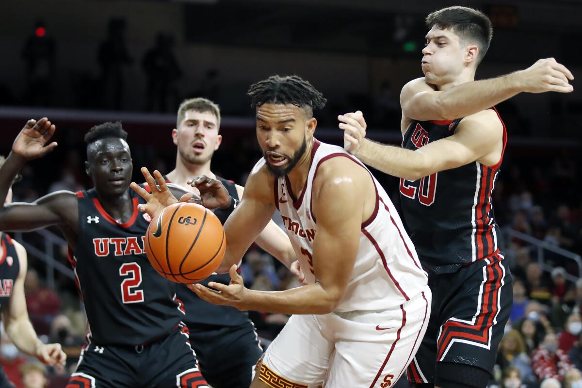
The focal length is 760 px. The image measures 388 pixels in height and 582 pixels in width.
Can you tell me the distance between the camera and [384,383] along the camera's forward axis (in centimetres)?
392

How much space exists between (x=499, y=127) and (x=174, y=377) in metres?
2.47

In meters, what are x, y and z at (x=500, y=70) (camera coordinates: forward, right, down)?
(23.91, 6.56, -3.89)

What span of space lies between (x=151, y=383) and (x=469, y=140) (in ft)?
8.01

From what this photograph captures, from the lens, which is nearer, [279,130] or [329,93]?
[279,130]

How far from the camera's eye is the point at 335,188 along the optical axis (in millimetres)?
3545

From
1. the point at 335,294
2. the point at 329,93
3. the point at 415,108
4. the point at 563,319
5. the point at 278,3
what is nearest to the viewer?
the point at 335,294

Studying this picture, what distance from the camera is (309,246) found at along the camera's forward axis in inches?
155

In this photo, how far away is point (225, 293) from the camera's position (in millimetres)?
3393

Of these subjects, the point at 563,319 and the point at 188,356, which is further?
the point at 563,319

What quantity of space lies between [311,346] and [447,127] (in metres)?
1.46

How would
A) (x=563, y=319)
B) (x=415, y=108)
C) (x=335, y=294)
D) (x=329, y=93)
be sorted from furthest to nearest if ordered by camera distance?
(x=329, y=93) > (x=563, y=319) > (x=415, y=108) > (x=335, y=294)

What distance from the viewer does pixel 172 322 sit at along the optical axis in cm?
492

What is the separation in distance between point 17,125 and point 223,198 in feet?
44.2

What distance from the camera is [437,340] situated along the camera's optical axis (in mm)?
4230

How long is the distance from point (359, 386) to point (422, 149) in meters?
1.25

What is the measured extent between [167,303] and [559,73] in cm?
274

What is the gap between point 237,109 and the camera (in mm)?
19984

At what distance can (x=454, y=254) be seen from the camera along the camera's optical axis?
4.30 m

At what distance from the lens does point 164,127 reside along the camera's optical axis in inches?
708

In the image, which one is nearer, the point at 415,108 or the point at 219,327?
the point at 415,108

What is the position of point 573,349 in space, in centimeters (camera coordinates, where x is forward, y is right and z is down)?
(921, 341, 188)

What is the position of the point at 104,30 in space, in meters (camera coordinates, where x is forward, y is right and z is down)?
(19.75, -4.83, -4.24)
